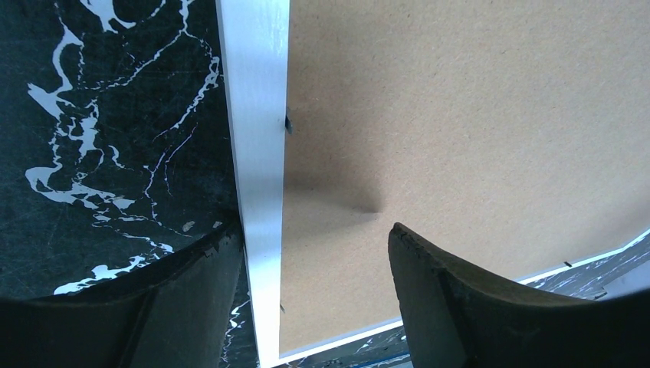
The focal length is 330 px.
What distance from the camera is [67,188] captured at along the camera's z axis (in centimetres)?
10.6

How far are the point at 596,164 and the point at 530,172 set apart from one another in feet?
0.183

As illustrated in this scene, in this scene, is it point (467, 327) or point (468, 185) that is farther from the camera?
point (468, 185)

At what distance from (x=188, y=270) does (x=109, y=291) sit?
0.072 ft

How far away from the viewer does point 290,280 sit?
0.584 feet

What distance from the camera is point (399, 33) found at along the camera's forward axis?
0.094 m

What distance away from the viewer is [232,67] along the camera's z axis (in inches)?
3.41

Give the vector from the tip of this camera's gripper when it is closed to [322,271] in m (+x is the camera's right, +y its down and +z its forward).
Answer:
(0.004, 0.029, 0.034)

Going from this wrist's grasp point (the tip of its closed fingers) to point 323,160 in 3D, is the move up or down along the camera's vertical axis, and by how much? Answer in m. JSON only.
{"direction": "up", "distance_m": 0.027}

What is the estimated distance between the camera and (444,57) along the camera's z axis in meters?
0.105

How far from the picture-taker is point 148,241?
0.137m

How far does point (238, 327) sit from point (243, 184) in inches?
5.87

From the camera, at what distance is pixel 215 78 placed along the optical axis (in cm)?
9.5

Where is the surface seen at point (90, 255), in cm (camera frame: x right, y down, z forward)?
(-9.2, 2.8, 13.2)

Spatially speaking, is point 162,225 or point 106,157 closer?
point 106,157

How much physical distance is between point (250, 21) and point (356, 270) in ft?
0.499

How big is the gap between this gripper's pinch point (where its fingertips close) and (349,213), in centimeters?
1.7

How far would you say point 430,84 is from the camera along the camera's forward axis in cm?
11.1

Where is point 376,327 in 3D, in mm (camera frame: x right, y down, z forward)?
(52, 126, 297)

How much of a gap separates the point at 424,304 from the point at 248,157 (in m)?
0.071

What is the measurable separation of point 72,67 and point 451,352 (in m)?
0.116

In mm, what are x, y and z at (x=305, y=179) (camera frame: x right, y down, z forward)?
(-5, -3, 126)

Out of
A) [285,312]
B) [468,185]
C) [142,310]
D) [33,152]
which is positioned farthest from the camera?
[285,312]

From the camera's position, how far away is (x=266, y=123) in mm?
102

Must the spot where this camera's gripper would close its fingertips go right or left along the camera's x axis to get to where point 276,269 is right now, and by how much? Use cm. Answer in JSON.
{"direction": "left", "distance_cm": 1.9}

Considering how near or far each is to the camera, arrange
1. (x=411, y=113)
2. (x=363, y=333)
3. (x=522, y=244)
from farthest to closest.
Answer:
(x=363, y=333)
(x=522, y=244)
(x=411, y=113)

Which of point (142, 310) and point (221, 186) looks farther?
point (221, 186)
